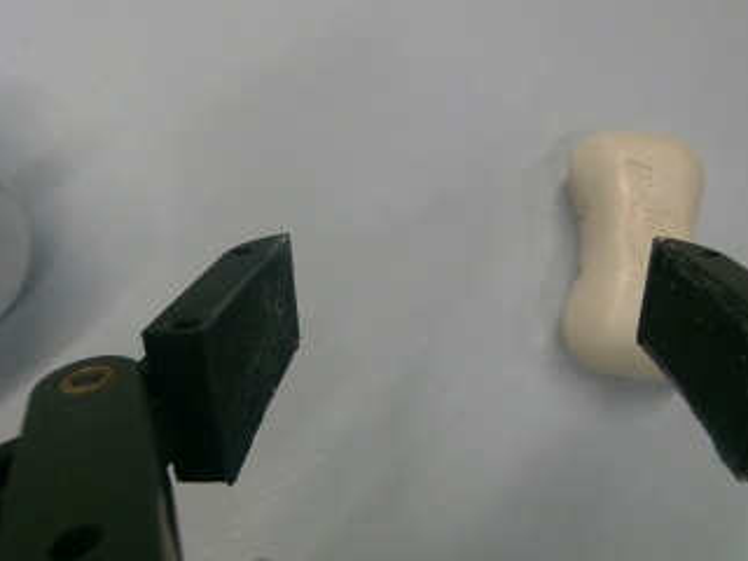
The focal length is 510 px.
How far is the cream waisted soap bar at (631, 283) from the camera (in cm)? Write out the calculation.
Physical size ~ 8.9 cm
Edges: (627, 376), (638, 131)
Size in pixels = sqrt((638 - 627)**2 + (376 - 131)**2) = 245 px
Distance from the camera = focal length * physical size / size in pixels = 510 * 8.9 / 245 = 18.5 cm
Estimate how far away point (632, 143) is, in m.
0.185
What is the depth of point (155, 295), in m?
0.194
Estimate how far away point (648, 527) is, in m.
0.179
